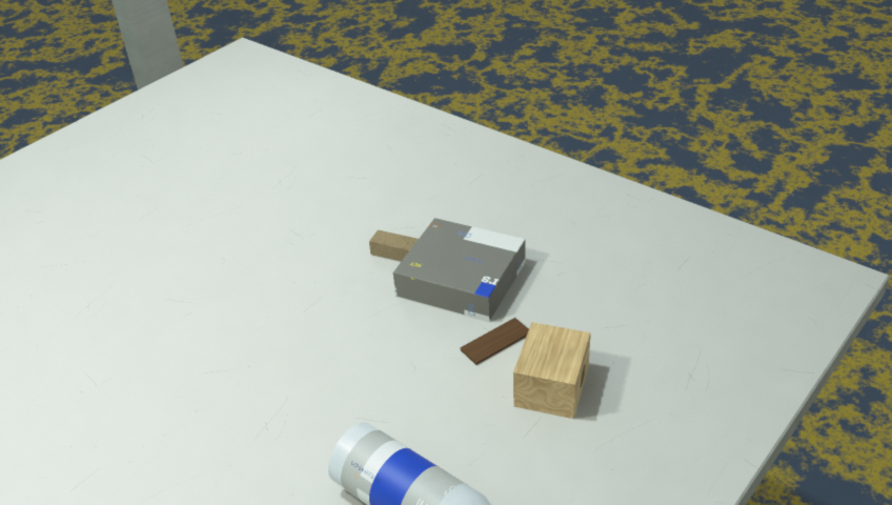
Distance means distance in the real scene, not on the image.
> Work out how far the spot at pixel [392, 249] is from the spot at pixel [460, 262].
Approximately 9.3 cm.
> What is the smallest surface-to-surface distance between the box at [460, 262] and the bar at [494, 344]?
Approximately 1.4 cm.
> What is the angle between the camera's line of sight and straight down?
Approximately 51°.
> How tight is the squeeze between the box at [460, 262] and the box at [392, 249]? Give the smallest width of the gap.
Approximately 0.5 cm.
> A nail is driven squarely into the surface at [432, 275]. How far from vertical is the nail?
Approximately 0°.
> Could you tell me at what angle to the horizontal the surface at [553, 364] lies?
Approximately 0°.
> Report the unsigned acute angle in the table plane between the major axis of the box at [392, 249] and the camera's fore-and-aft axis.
Approximately 65°.
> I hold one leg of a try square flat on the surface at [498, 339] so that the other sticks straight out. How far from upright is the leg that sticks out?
Approximately 0°.
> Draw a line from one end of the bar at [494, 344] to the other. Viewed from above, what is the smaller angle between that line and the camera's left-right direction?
Approximately 36°.
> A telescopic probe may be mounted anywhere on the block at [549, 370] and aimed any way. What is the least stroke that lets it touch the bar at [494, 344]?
Approximately 2.4 cm.
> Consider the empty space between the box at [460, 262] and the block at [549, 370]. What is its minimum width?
Approximately 6.5 cm.
